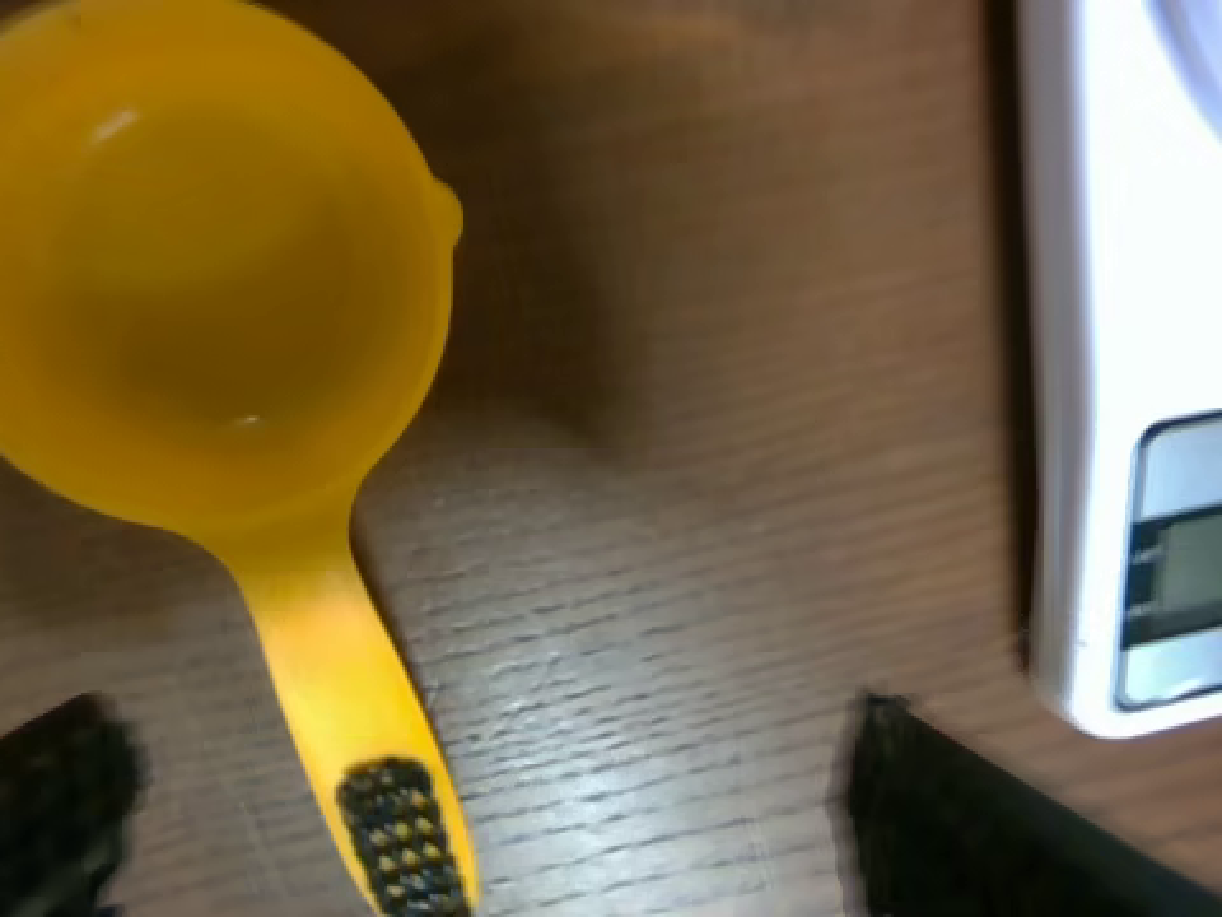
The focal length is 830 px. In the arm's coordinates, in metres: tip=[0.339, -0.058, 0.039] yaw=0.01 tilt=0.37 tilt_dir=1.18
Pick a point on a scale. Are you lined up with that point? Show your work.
Scale: pixel (1164, 383)
Where the gripper would land: (445, 616)
Gap right in the image: about 0.114 m
Gap up in the image: about 0.043 m
Image right, in the arm's axes = (cos(yaw), sin(yaw)) = (cos(0.01), sin(0.01)) = (1.000, 0.010)
Image up, in the arm's axes = (-sin(yaw), cos(yaw)) = (-0.010, 1.000)
Move = gap right * image right + gap up * image up = 0.114 * (1.000, 0.010) + 0.043 * (-0.010, 1.000) = (0.114, 0.044) m
Target = tip + move = (0.339, -0.058) + (0.114, 0.044) = (0.453, -0.014) m
Length of the move = sqrt(0.114^2 + 0.044^2) = 0.122 m
Lined up (within 0.02 m)? 0.122 >= 0.02, so no
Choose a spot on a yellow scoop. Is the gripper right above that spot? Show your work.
Yellow scoop: pixel (171, 255)
Where the gripper would land: (445, 616)
Gap right in the image: about -0.041 m
Gap up in the image: about 0.060 m
Image right, in the arm's axes = (cos(yaw), sin(yaw)) = (cos(0.01), sin(0.01)) = (1.000, 0.010)
Image up, in the arm's axes = (-sin(yaw), cos(yaw)) = (-0.010, 1.000)
Move = gap right * image right + gap up * image up = -0.041 * (1.000, 0.010) + 0.060 * (-0.010, 1.000) = (-0.042, 0.060) m
Target = tip + move = (0.339, -0.058) + (-0.042, 0.060) = (0.297, 0.002) m
Length of the move = sqrt((-0.042)^2 + 0.060^2) = 0.073 m
Lined up (within 0.02 m)? 0.073 >= 0.02, so no
